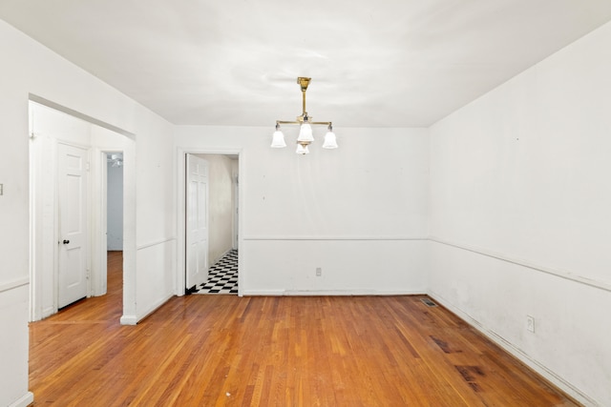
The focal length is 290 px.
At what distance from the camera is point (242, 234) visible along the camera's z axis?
4137 mm

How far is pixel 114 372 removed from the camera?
2305 millimetres

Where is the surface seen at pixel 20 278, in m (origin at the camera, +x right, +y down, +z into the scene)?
(-1.87, 0.50, 1.89)

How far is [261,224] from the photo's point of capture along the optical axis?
4.17 metres

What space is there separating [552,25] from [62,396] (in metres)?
4.07

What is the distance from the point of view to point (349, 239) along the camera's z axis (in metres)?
4.20

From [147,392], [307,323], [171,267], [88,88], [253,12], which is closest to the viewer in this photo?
[253,12]

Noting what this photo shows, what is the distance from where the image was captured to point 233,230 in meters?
7.72

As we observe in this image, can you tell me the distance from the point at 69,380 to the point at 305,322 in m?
2.08

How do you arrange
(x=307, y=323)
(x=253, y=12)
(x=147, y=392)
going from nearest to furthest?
1. (x=253, y=12)
2. (x=147, y=392)
3. (x=307, y=323)

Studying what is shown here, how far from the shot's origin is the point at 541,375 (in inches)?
88.0

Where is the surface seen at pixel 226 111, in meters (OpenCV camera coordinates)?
(-0.95, -1.12, 3.47)

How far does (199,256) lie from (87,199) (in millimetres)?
1706

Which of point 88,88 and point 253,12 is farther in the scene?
point 88,88

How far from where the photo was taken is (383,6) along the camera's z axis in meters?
1.58

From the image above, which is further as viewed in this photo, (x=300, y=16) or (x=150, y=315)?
(x=150, y=315)

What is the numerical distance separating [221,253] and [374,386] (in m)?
5.05

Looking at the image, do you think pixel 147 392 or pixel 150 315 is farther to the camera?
pixel 150 315

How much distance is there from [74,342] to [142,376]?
109 centimetres

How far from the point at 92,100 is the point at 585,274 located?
4046 millimetres

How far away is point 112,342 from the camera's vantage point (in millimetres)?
2785

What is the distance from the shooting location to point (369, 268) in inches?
165

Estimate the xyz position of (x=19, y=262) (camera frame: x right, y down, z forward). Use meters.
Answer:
(-1.88, 0.39, 1.89)
